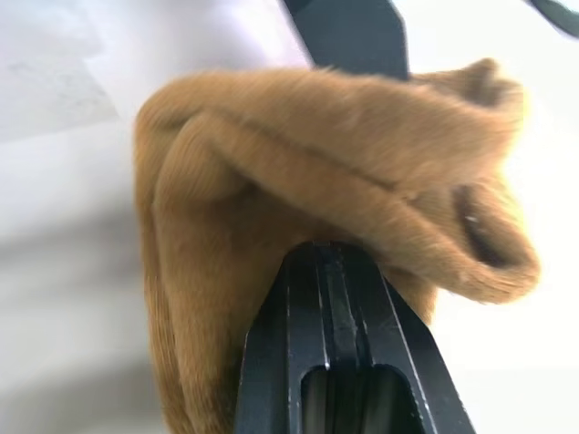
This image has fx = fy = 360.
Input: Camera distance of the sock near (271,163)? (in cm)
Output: 7.0 centimetres
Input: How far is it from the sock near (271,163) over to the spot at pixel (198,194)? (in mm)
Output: 18 millimetres
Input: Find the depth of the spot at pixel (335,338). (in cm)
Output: 6.1 centimetres
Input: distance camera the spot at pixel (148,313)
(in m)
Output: 0.080 metres
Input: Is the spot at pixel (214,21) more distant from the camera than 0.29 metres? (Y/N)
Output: N
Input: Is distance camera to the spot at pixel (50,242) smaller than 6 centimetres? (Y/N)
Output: N
